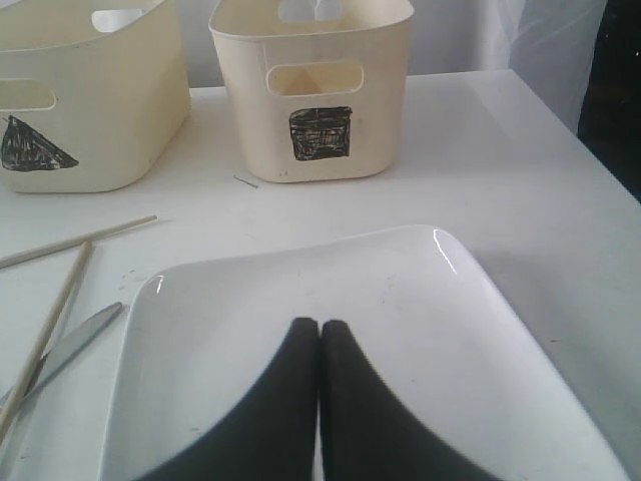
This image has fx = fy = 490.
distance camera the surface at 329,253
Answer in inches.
That's 16 in.

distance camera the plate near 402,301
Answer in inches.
That's 14 in.

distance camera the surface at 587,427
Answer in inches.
That's 10 in.

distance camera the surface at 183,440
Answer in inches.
That's 11 in.

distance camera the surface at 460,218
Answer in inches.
That's 17 in.

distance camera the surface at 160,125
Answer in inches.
That's 22 in.

